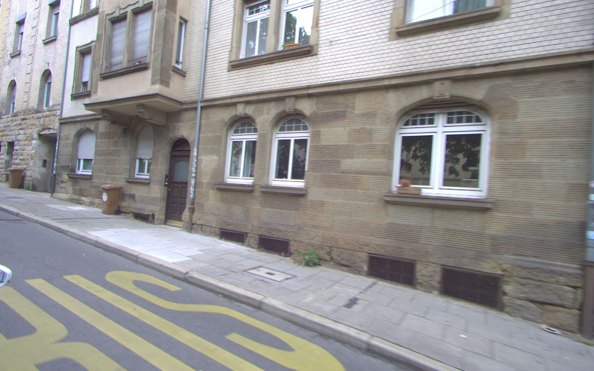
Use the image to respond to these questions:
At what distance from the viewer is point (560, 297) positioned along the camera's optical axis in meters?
4.44

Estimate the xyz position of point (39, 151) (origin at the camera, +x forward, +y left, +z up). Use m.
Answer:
(14.46, 12.26, 1.91)

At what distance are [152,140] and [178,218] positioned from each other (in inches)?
110

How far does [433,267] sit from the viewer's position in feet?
17.4

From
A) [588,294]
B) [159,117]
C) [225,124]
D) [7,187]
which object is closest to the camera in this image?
[588,294]

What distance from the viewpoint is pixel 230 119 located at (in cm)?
805

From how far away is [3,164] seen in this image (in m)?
16.1

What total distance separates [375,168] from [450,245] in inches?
74.0

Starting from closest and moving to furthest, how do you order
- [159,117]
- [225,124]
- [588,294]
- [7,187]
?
[588,294], [225,124], [159,117], [7,187]

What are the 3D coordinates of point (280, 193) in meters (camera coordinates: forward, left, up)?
(7.04, 0.41, 0.00)

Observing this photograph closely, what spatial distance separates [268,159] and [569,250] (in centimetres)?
578

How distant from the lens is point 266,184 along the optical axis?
7.43 meters

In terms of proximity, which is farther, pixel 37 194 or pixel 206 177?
pixel 37 194

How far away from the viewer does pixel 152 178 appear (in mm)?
9533

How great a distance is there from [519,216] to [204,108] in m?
7.60

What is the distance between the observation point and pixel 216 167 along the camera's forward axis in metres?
8.20

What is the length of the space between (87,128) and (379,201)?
11597 millimetres

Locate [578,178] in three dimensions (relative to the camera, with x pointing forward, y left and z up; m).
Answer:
(4.48, -4.11, 0.21)

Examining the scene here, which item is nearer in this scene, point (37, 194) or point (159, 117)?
point (159, 117)

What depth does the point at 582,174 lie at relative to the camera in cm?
445

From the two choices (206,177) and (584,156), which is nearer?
(584,156)

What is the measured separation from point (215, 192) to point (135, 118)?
4482 mm

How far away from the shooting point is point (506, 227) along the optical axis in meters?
4.86
